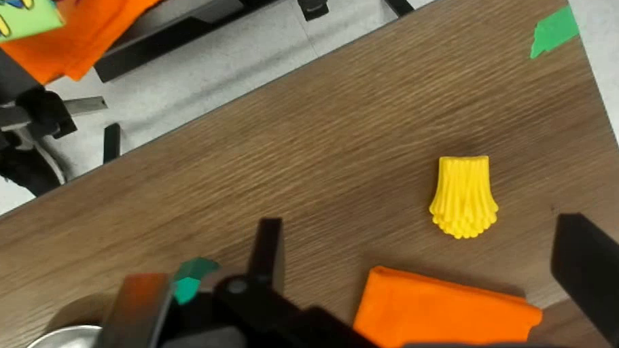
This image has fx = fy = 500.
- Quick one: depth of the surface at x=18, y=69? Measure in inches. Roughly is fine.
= 15
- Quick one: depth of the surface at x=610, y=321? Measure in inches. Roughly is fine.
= 5
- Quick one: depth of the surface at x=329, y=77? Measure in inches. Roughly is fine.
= 16
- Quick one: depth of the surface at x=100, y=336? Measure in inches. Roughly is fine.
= 4
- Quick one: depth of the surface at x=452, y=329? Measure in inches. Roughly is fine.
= 17
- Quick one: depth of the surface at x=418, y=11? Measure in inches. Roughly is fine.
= 15
